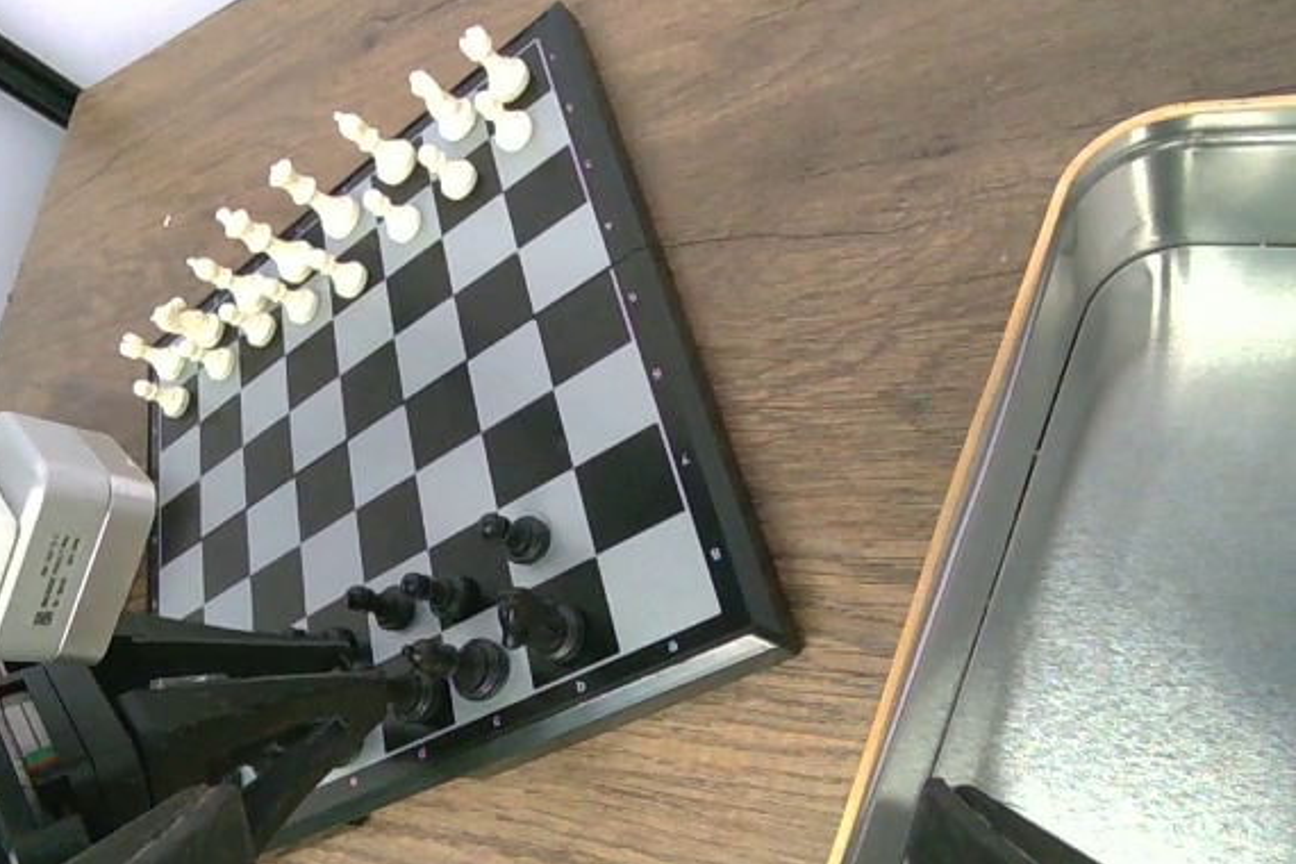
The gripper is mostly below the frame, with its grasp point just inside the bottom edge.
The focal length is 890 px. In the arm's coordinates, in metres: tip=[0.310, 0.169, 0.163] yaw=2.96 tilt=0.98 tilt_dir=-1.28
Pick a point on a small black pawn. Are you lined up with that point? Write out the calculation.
Small black pawn: pixel (526, 537)
Spot straight below the gripper: (857, 860)
Offset right in the image ≈ -0.102 m
Offset up in the image ≈ 0.096 m
Image right, in the arm's axes = (cos(yaw), sin(yaw)) = (cos(2.96), sin(2.96)) = (-0.984, 0.181)
Image up, in the arm's axes = (-sin(yaw), cos(yaw)) = (-0.181, -0.984)
Move = offset right × image right + offset up × image up = -0.102 × (-0.984, 0.181) + 0.096 × (-0.181, -0.984) = (0.083, -0.113) m
Target = tip + move = (0.310, 0.169) + (0.083, -0.113) = (0.393, 0.056) m
Length of the move = √(0.083² + (-0.113)²) = 0.140 m
Lined up (within 0.02 m)? 0.140 ≥ 0.02, so no
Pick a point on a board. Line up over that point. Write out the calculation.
Board: pixel (510, 371)
Spot straight below the gripper: (857, 860)
Offset right in the image ≈ -0.114 m
Offset up in the image ≈ 0.162 m
Image right, in the arm's axes = (cos(yaw), sin(yaw)) = (cos(2.96), sin(2.96)) = (-0.984, 0.181)
Image up, in the arm's axes = (-sin(yaw), cos(yaw)) = (-0.181, -0.984)
Move = offset right × image right + offset up × image up = -0.114 × (-0.984, 0.181) + 0.162 × (-0.181, -0.984) = (0.083, -0.180) m
Target = tip + move = (0.310, 0.169) + (0.083, -0.180) = (0.393, -0.011) m
Length of the move = √(0.083² + (-0.180)²) = 0.198 m
Lined up before the move (within 0.02 m)? 0.198 ≥ 0.02, so no
